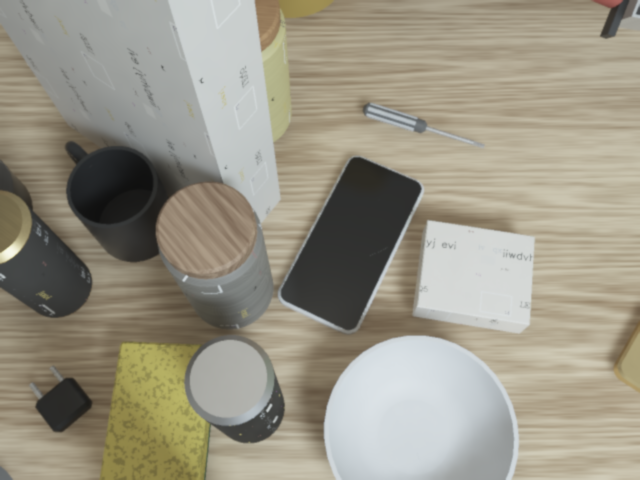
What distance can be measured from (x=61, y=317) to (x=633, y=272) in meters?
0.47

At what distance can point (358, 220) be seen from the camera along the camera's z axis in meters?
0.57

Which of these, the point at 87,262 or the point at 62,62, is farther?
the point at 87,262

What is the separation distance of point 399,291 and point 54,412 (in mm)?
280

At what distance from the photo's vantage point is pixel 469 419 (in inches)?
20.06

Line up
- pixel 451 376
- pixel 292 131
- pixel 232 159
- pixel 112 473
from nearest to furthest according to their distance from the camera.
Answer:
pixel 232 159, pixel 112 473, pixel 451 376, pixel 292 131

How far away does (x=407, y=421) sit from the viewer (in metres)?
0.52

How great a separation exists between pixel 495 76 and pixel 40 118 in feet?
1.37

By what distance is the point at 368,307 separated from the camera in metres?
0.54

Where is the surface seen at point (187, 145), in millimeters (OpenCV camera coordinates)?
(-85, -61, 440)

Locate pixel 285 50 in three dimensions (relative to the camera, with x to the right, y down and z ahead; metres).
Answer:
(-0.026, -0.143, 0.516)

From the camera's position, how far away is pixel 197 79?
13.81 inches

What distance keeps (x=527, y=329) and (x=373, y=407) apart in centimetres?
13.9

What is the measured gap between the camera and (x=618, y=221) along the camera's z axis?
1.897 feet

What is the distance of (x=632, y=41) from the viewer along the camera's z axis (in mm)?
645

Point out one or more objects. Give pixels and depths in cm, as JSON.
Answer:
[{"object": "bowl", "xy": [420, 415], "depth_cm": 51.7}, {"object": "screwdriver", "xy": [408, 122], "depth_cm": 59.9}]

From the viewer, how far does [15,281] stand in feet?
1.50

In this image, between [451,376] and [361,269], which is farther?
[361,269]
